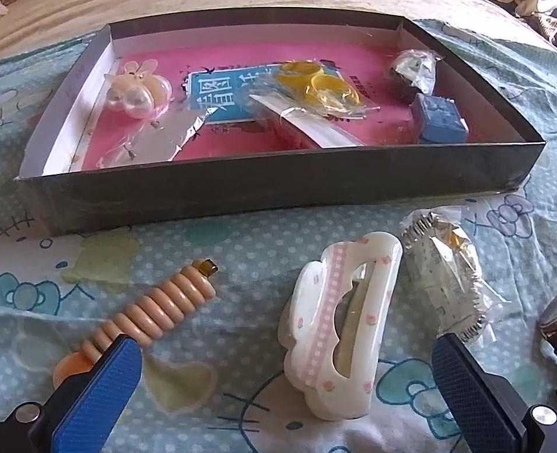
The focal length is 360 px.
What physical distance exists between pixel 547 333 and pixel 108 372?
19.3cm

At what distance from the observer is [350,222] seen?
179 millimetres

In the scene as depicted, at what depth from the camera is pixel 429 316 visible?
14.8cm

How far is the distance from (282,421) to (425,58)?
278 mm

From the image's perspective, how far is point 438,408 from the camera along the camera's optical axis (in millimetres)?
121

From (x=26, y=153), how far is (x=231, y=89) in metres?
0.151

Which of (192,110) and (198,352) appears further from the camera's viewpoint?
(192,110)

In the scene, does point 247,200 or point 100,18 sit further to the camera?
point 100,18

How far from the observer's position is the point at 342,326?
12.4 cm

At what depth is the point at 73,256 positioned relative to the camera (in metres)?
0.156

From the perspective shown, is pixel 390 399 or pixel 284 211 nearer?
pixel 390 399

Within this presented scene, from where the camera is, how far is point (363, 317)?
12.2cm

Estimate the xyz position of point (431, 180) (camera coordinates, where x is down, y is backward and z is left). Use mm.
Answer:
(-26, -184, -83)

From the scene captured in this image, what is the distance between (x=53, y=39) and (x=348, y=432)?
51.1 cm

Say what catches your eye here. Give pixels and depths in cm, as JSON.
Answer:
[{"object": "shallow dark box", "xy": [279, 193], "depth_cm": 17.1}, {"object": "small plastic packet", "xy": [445, 278], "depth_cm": 14.5}]

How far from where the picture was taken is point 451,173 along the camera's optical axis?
18.2cm

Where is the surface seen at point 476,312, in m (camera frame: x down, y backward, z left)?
(0.036, -0.135, -0.085)

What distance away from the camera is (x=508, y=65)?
36.6cm
